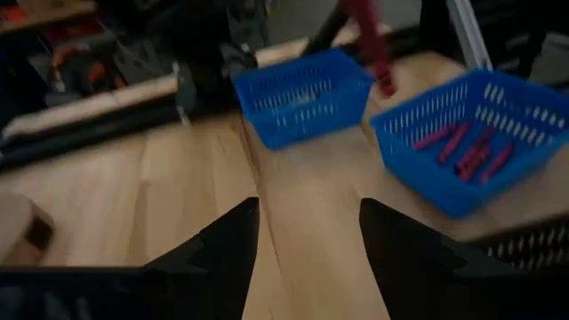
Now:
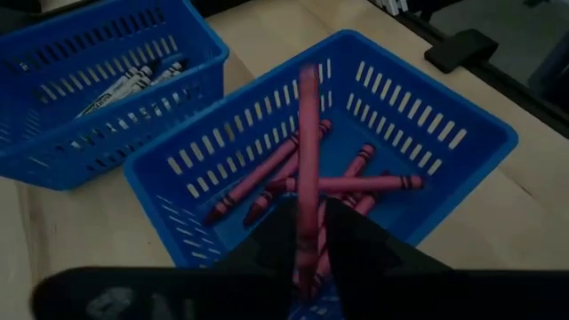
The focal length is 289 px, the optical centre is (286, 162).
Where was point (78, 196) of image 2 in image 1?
[277, 153]
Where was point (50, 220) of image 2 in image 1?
[263, 162]
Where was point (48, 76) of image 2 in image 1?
[261, 96]
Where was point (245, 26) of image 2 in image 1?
hidden
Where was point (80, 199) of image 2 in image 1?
[278, 155]
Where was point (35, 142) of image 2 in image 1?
[276, 114]
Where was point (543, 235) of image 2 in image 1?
out of view
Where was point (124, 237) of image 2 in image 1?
[305, 173]
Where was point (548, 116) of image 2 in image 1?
out of view
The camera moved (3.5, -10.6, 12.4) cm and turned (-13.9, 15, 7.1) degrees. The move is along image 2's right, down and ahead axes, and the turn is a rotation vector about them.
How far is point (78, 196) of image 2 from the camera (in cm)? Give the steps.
In image 1: (277, 153)
Lens distortion: small
Without the rotation = (277, 153) rotated by (13.9, -15, -7.1) degrees = (191, 85)
Disparity in x = 191 - 78 = 113 px
Pixels from centre = 191 - 286 = -95 px
Depth = (focal length * move right - pixels from centre * move ahead) / disparity = (289 * 3.5 - (-95) * 12.4) / 113 = (1011.5 - (-1178)) / 113 = 2189.5 / 113 = 19.4 cm
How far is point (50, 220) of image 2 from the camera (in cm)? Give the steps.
In image 1: (263, 162)
Lens distortion: small
Without the rotation = (263, 162) rotated by (13.9, -15, -7.1) degrees = (177, 96)
Disparity in x = 177 - 50 = 127 px
Pixels from centre = 177 - 286 = -109 px
Depth = (focal length * move right - pixels from centre * move ahead) / disparity = (289 * 3.5 - (-109) * 12.4) / 127 = (1011.5 - (-1351.6)) / 127 = 2363.1 / 127 = 18.6 cm
